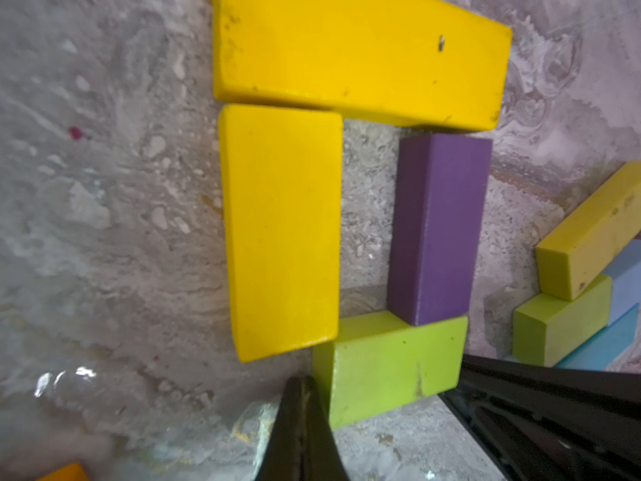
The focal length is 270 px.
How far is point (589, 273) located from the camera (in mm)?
148

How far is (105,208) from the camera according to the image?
62 millimetres

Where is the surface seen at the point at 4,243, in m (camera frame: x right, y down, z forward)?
(-0.071, 0.001, 0.055)

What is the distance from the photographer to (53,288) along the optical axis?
60mm

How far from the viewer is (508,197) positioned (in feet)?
0.43

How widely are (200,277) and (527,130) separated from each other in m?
0.15

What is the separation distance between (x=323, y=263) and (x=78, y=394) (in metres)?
0.07

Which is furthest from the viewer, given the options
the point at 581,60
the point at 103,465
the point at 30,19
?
the point at 581,60

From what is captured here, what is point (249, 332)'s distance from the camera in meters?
0.07

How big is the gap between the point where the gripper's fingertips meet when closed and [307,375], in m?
0.005

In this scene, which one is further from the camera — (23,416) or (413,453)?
(413,453)

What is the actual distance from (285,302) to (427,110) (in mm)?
66

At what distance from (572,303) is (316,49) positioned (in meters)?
0.17

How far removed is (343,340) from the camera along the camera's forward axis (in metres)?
0.09

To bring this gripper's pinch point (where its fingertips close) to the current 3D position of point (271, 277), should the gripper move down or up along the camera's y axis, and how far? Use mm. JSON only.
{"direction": "up", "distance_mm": 40}

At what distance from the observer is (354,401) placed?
0.09 meters

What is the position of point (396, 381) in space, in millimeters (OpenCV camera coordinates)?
(26, 47, 99)

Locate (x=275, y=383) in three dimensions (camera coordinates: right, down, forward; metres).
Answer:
(-0.016, 0.047, 0.094)

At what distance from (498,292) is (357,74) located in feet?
0.41

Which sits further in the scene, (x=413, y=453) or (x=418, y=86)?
(x=413, y=453)

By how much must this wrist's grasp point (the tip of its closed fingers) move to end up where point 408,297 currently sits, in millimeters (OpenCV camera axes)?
(38, -30, 3)

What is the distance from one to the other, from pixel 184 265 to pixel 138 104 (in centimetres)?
3.9

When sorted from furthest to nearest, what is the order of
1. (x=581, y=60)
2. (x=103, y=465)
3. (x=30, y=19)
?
1. (x=581, y=60)
2. (x=103, y=465)
3. (x=30, y=19)

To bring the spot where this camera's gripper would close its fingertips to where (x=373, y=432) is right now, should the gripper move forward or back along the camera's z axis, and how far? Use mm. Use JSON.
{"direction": "forward", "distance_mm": 27}

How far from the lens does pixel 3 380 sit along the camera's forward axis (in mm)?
59

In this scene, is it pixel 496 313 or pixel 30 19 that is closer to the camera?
pixel 30 19

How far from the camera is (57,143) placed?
0.06m
